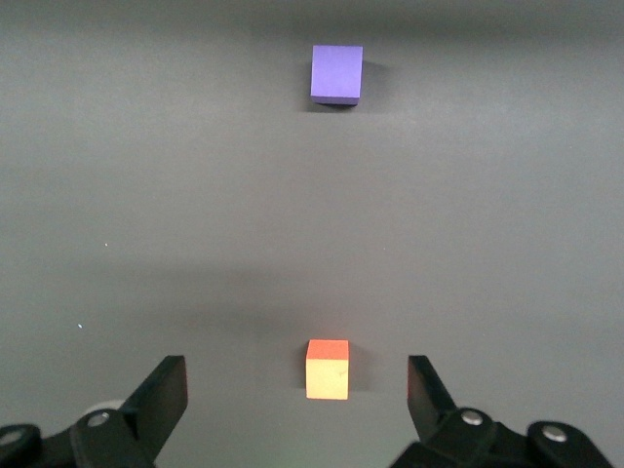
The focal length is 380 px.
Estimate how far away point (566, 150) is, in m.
0.514
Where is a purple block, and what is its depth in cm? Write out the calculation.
Pixel: (336, 63)
Edges: (312, 73), (361, 75)
Apparent size = √((361 - 312)² + (75 - 73)²) = 49 px
Physical size ≈ 6.0 cm
Distance from the camera = focal length · physical size / apparent size = 380 · 6.0 / 49 = 46.5 cm
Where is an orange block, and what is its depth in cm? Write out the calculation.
Pixel: (328, 355)
Edges: (327, 340), (327, 399)
Apparent size = 399 - 340 = 59 px
Physical size ≈ 8.3 cm
Distance from the camera = focal length · physical size / apparent size = 380 · 8.3 / 59 = 53.5 cm
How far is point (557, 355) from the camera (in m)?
0.570
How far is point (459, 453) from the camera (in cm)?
9.1
